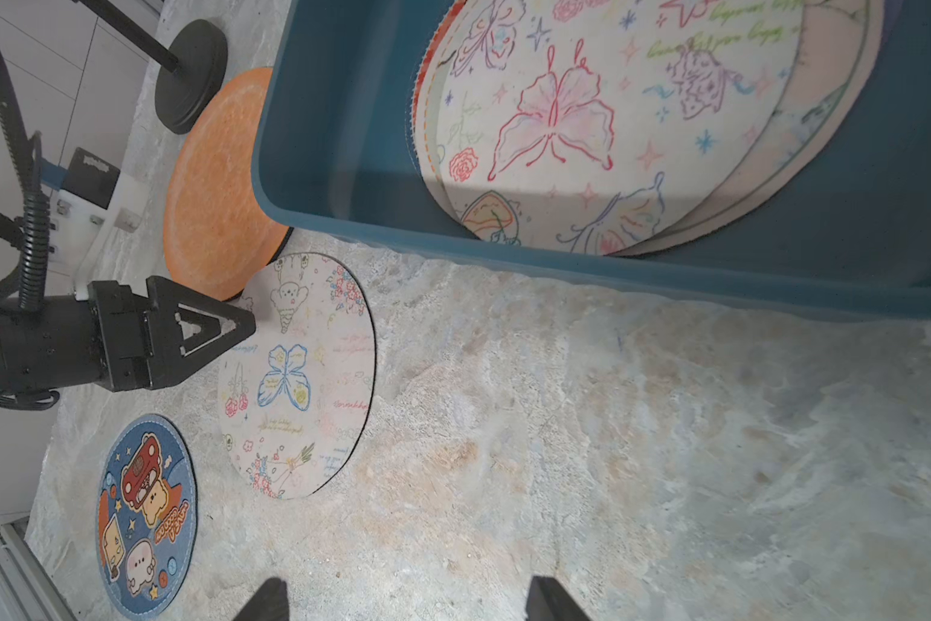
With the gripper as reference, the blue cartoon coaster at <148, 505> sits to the left.
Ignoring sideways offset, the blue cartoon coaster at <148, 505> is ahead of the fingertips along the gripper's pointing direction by 242 mm.
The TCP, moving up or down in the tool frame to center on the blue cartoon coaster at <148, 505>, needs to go 219 mm down.
